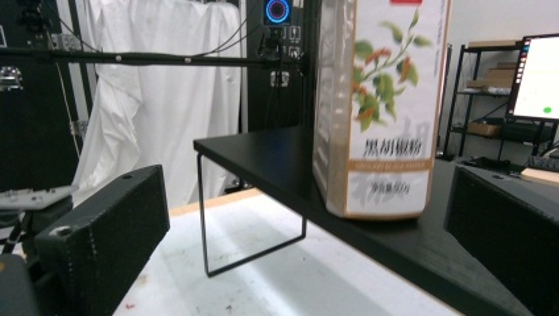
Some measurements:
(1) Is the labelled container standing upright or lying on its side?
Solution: Standing upright
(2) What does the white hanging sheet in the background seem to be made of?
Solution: Fabric
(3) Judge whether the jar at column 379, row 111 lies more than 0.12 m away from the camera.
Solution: yes
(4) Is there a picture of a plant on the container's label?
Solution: Yes, the label shows a leafy branch with reddish clusters.
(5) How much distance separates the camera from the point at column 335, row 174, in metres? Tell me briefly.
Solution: 0.19 m.
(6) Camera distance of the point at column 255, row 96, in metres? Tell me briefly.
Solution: 2.08 m, roughly.
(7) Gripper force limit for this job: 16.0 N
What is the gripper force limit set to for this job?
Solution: 16.0 N
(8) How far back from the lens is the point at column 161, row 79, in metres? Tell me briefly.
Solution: Approximately 1.74 m.
